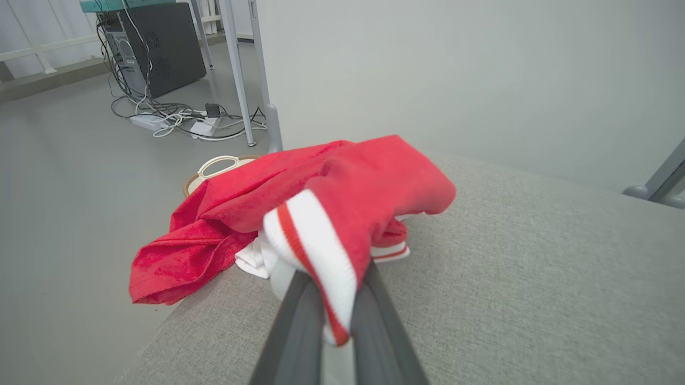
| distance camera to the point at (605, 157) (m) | 0.54 |
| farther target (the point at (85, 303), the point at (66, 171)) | point at (66, 171) |
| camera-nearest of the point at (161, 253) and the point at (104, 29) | point at (161, 253) |
